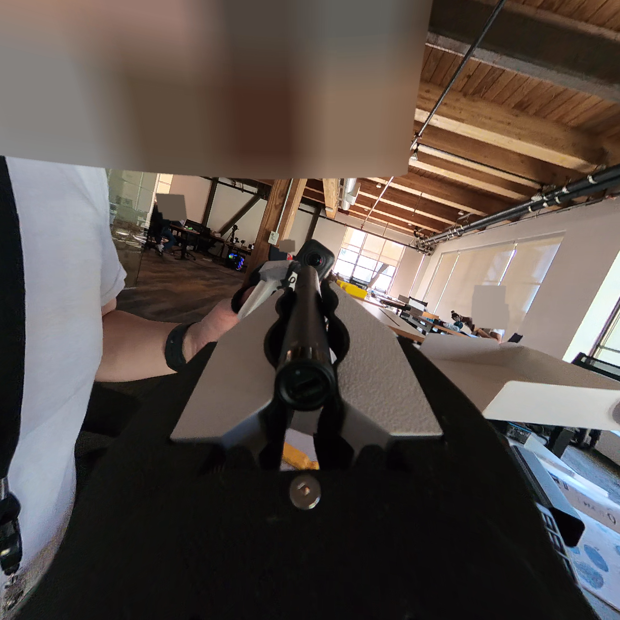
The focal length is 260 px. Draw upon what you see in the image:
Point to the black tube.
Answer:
(304, 335)

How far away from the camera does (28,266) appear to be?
178 millimetres

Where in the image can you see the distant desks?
(201,240)

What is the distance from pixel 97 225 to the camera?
0.259 m

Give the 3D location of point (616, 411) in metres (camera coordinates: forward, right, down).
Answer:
(0.471, 0.555, 0.184)

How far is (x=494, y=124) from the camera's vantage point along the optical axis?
123.54 inches

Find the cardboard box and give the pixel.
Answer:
(590, 536)

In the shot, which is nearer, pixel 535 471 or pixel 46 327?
pixel 46 327

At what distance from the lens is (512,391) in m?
0.468

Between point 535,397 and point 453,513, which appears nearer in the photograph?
point 453,513

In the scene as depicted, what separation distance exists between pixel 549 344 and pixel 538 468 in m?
4.530

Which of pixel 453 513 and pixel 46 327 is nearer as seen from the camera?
pixel 453 513

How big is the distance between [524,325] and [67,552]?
560.0 centimetres

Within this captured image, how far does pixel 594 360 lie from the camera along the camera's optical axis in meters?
1.983

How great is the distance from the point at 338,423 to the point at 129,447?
5.2 cm

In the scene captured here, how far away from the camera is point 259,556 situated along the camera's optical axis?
0.042 m

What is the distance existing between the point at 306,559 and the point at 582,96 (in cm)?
445.3

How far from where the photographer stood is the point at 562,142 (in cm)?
310.0

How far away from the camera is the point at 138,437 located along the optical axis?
63 mm

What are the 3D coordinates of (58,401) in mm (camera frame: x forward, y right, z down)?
(211, -203, 74)
